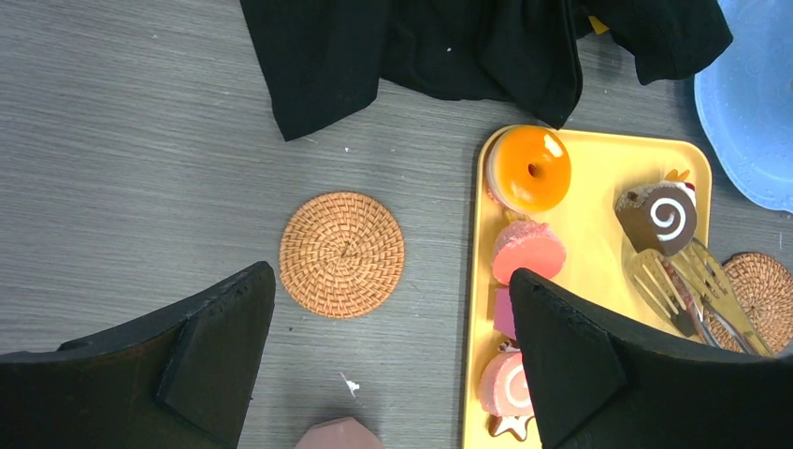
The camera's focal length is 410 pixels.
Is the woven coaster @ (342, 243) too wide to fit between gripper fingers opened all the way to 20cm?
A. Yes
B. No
B. No
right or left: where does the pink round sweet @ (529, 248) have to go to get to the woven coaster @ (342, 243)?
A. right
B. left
B. left
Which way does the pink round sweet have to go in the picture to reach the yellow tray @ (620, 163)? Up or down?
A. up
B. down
A. up
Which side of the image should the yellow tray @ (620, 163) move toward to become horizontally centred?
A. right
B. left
B. left
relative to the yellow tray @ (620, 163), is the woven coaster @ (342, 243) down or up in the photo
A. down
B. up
A. down
